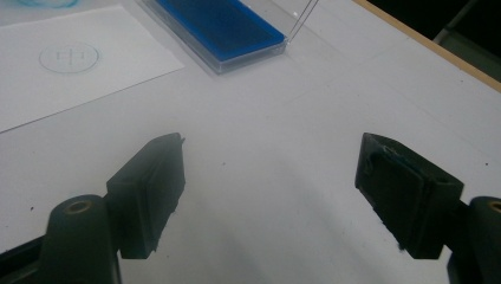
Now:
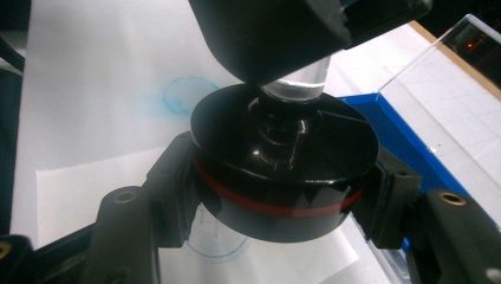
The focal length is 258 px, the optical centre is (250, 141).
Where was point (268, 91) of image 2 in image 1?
out of view
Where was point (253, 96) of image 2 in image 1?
out of view
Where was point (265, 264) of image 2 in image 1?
[111, 73]
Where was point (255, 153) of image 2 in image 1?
out of view
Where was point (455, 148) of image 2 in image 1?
[280, 11]
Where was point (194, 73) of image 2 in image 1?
out of view
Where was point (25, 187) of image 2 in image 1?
out of view
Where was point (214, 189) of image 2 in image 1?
out of view
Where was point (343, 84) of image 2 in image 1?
out of view
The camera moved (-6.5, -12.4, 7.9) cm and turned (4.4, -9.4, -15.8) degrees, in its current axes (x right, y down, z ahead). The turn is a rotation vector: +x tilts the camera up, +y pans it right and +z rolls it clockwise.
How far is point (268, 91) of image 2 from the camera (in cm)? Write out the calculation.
Match in image 1: out of view, so can't triangulate
Depth ~ 7.5 cm
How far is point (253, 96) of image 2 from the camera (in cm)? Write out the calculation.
Match in image 1: out of view, so can't triangulate
Depth ~ 9.4 cm
